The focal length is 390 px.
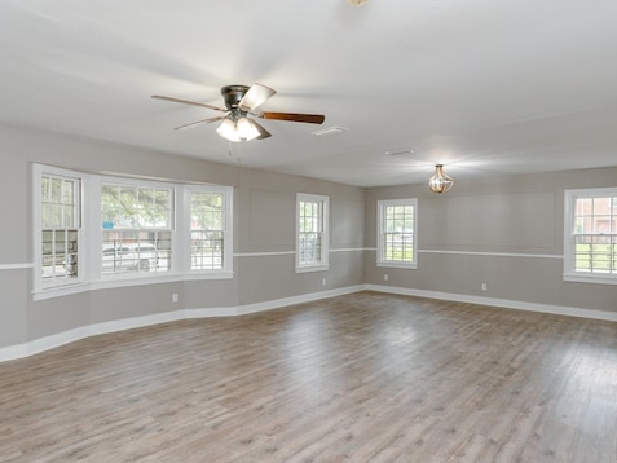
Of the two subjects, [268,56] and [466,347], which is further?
[466,347]

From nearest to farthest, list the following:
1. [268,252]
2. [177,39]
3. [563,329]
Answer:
1. [177,39]
2. [563,329]
3. [268,252]

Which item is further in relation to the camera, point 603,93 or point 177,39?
point 603,93

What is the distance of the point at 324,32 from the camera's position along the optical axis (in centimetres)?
209

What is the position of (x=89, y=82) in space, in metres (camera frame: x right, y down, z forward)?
(-1.58, -1.08, 2.75)

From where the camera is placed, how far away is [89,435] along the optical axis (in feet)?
8.65

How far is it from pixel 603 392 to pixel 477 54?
10.2 feet

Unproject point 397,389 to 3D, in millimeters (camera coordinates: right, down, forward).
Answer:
(772, 1381, 3501)

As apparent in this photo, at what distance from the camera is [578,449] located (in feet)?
8.60

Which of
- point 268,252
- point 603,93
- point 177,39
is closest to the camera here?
point 177,39

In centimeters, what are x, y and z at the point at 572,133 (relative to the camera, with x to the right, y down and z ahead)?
(277, -103, 422)

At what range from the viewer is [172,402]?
3.15m

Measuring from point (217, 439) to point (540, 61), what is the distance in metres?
3.18

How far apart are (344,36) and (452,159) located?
405 centimetres

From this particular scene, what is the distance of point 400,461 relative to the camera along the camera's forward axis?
244 cm

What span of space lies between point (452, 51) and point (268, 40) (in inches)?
42.4

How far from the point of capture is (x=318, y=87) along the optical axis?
9.44 ft

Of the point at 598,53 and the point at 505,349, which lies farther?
the point at 505,349

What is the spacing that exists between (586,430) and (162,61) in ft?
12.5

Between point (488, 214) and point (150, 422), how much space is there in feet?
22.1

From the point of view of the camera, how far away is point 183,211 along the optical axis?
5971 millimetres

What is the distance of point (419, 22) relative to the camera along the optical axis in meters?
2.00

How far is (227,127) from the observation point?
2.86 meters
